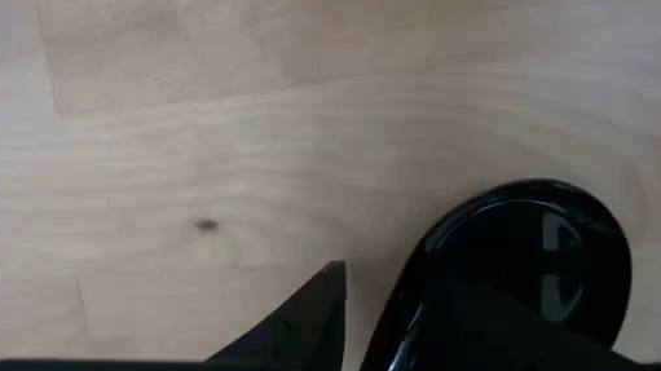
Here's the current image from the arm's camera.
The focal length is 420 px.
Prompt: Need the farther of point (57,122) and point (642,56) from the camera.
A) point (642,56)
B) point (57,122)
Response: B

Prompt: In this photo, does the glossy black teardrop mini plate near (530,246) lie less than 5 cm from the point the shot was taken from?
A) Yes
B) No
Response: B

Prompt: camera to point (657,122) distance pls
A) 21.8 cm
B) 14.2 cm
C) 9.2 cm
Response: C

